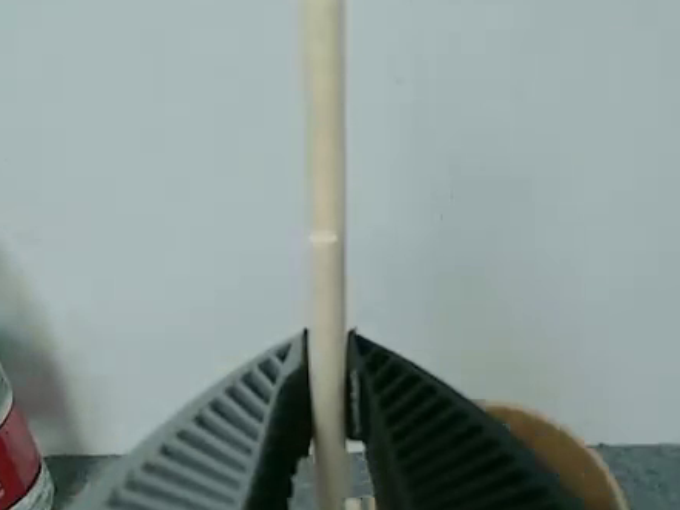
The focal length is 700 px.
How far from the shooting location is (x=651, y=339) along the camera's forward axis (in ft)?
1.376

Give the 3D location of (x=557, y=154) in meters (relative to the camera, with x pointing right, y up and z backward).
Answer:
(0.109, 0.050, -0.345)

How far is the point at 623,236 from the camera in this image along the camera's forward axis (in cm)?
37.6

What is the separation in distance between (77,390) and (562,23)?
1.160 ft

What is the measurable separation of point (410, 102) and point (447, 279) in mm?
109

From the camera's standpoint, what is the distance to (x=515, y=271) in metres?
0.389

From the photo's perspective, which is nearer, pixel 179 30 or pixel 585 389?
pixel 179 30

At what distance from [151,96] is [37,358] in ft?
0.639

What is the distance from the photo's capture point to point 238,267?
15.44 inches

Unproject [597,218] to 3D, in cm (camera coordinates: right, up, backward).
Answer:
(13.7, 2.0, -36.9)

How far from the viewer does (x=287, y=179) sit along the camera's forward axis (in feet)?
1.184

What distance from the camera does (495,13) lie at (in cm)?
30.7

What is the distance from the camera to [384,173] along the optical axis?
353 millimetres

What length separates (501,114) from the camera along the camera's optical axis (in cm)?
33.3

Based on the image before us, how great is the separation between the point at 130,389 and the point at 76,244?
0.107m

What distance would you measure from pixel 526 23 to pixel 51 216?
0.260 m

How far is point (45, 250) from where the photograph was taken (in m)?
0.393

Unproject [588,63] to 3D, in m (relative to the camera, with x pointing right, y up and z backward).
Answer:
(0.116, 0.089, -0.319)

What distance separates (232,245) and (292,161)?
0.204ft
